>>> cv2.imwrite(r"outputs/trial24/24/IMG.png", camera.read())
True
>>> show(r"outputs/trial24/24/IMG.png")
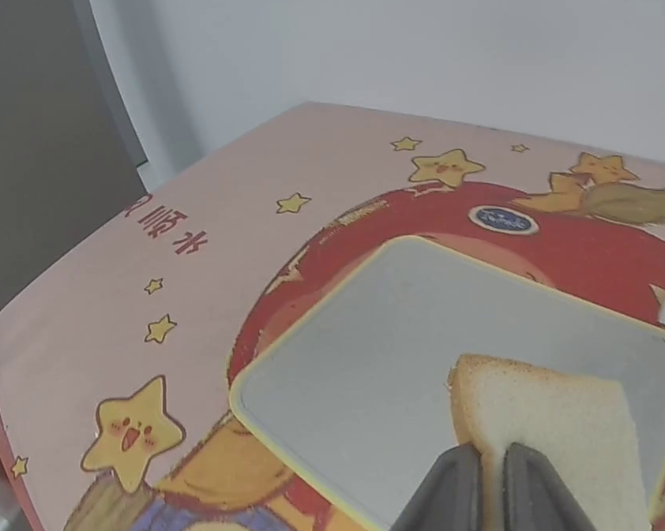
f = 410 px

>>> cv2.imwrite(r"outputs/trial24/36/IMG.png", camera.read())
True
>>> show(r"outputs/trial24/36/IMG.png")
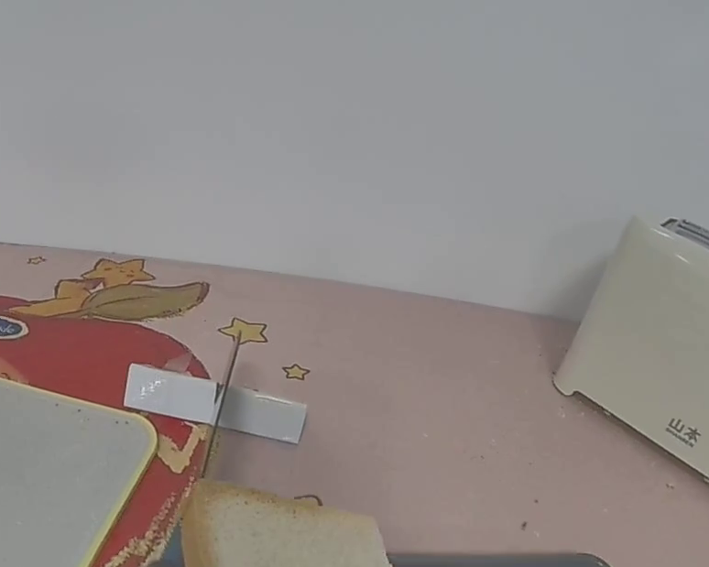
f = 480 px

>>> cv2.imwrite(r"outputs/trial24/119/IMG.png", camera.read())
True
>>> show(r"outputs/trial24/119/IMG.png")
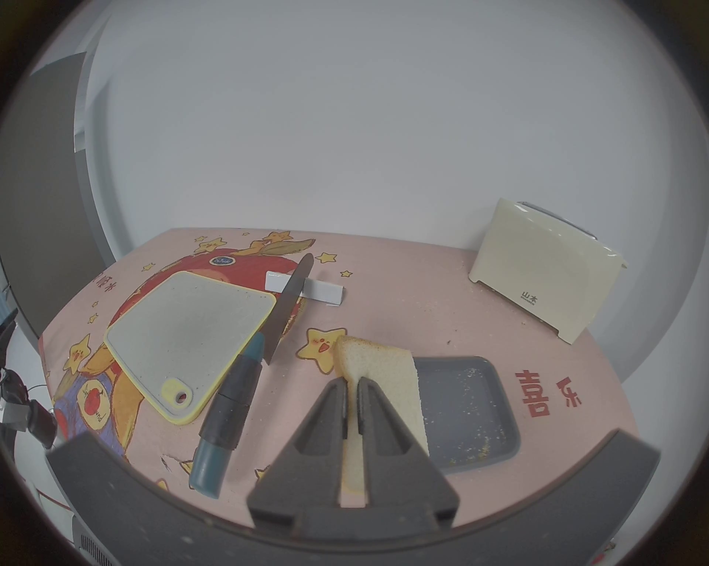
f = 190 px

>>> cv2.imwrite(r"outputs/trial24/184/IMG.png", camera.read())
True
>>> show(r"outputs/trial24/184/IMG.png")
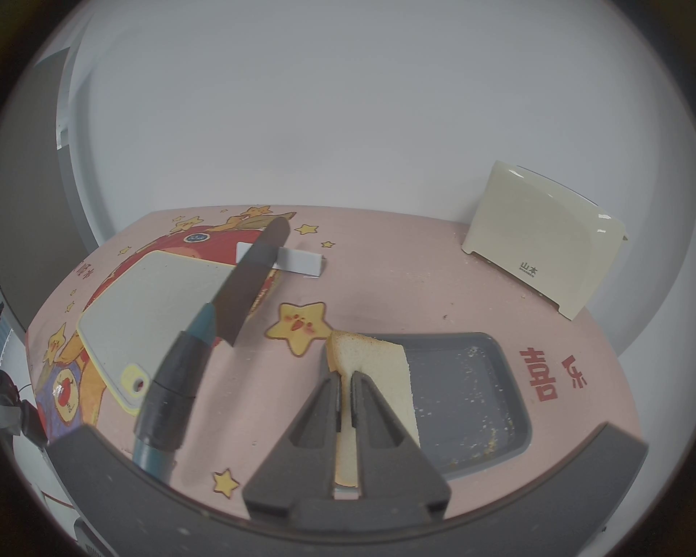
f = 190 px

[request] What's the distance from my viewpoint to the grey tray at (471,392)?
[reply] That's 11.8 centimeters.
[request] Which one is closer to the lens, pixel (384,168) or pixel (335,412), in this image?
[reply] Going with pixel (335,412).
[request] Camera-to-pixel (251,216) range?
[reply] I'd estimate 36.9 centimeters.
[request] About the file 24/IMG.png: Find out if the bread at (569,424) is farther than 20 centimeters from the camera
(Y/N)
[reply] N.
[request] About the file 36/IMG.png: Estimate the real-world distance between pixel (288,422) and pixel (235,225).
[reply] ~26.8 centimeters
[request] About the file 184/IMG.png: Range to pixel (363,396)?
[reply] I'd estimate 7.2 centimeters.
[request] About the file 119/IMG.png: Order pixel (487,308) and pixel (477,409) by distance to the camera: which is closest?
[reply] I'd say pixel (477,409).
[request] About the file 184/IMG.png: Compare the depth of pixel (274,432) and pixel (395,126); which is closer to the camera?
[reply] It looks like pixel (274,432) is nearer.
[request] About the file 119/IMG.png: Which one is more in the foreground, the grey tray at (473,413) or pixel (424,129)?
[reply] Looks like the grey tray at (473,413).
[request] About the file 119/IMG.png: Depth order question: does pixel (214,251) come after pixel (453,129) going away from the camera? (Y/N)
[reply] Y.
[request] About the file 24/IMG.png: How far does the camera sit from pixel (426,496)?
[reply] It's 7.2 centimeters away.
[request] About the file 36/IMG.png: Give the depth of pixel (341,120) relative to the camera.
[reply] Roughly 45.6 centimeters.
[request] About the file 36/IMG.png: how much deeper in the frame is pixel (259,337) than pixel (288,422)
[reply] Approximately 10.8 centimeters.
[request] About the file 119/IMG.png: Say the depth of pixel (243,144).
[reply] Approximately 36.2 centimeters.
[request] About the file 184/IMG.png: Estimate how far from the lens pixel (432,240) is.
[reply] Approximately 31.7 centimeters.
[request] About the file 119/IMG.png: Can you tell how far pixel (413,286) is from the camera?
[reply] Estimated at 30.5 centimeters.
